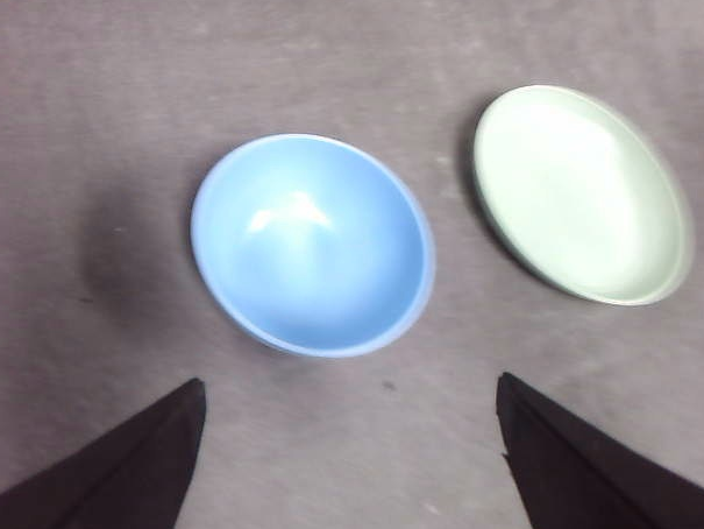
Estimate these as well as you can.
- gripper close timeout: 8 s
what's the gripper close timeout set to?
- 8 s
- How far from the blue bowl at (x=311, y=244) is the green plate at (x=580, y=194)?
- 24.7 cm.
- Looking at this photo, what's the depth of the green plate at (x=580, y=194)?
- 44.9 cm.
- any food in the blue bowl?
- no, it's empty
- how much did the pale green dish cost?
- can't tell from a photo
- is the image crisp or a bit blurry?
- a bit blurry
